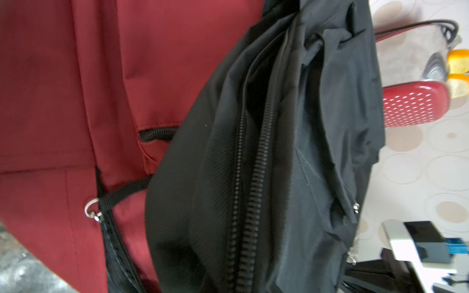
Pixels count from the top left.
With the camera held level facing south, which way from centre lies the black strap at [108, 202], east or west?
east

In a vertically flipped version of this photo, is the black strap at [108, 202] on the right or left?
left

